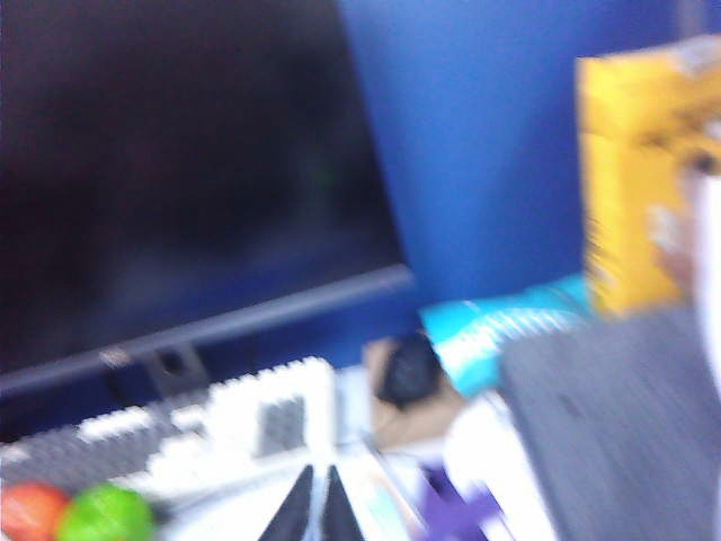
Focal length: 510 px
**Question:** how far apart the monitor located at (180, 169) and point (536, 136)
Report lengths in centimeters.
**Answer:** 38.6cm

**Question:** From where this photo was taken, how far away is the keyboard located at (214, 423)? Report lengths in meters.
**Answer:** 0.593m, roughly.

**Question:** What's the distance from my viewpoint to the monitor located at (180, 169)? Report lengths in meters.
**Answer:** It's 0.447m away.

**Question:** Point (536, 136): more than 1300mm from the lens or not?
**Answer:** No

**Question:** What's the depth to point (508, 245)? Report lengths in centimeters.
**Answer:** I'd say 63.5cm.

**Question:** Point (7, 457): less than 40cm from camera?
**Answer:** No

